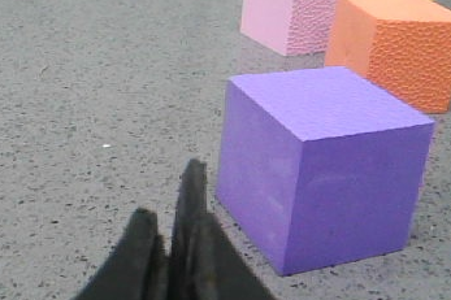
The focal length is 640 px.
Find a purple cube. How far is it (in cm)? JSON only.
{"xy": [325, 153], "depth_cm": 22.7}
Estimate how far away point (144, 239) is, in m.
0.11
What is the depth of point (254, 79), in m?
0.27
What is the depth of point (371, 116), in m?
0.24
